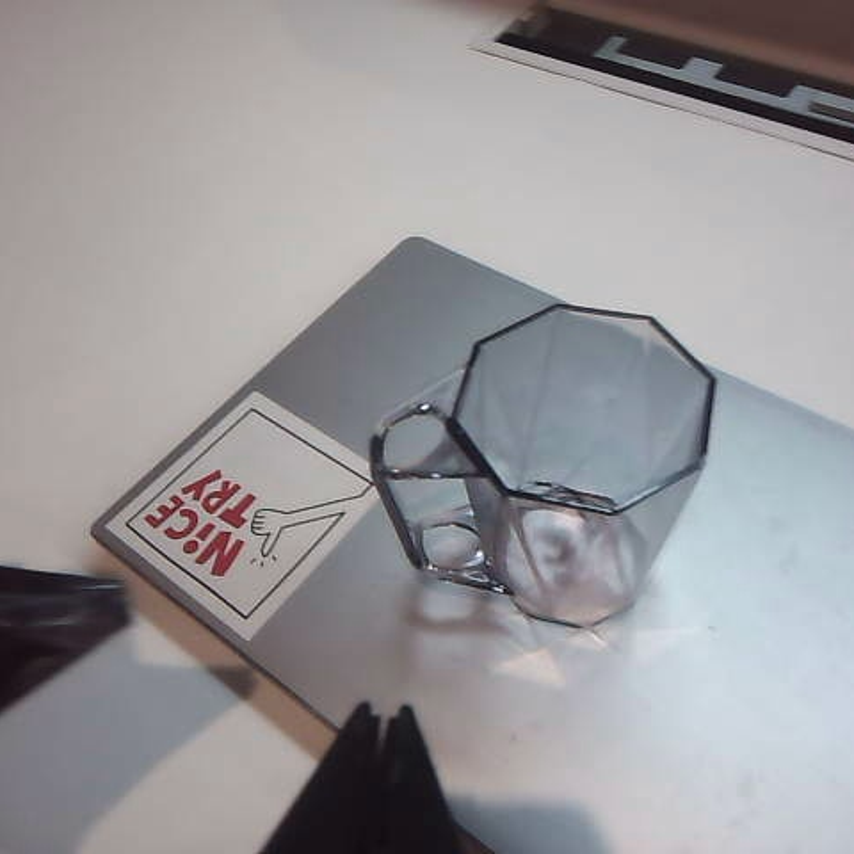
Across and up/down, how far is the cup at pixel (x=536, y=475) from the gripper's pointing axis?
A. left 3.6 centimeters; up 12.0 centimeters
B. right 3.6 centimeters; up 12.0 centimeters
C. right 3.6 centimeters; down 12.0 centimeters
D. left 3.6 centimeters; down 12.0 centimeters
C
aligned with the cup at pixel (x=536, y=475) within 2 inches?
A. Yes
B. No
B
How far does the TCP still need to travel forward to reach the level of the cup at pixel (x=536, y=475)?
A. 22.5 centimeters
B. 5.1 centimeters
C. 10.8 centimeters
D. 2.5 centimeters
A
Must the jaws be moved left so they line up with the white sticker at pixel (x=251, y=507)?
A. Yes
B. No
A
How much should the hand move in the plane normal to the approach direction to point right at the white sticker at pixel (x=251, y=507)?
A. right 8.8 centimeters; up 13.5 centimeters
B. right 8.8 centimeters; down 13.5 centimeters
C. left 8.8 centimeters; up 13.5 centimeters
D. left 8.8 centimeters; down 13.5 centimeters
D
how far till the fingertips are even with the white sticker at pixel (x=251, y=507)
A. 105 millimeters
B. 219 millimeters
B
